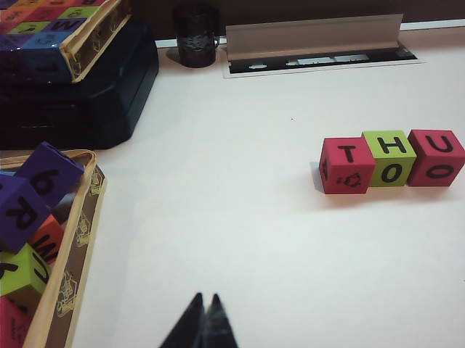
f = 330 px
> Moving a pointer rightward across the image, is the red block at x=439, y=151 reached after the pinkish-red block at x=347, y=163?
Yes
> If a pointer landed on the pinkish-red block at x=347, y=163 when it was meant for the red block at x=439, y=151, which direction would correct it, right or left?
Right
